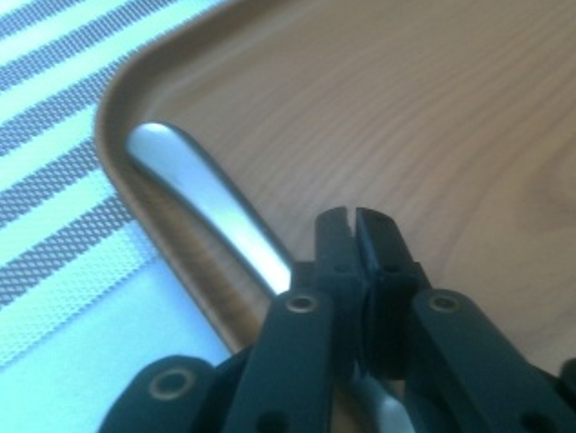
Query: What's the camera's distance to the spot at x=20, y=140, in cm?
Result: The spot at x=20, y=140 sits about 13.6 cm away.
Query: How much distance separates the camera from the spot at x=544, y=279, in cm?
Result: Estimated at 11.3 cm.
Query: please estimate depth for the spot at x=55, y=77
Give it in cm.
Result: Roughly 14.4 cm.
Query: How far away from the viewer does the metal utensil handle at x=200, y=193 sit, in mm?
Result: Its depth is about 120 mm.
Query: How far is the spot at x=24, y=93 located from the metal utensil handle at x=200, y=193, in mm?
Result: 78 mm
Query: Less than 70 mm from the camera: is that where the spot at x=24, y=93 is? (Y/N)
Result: N.
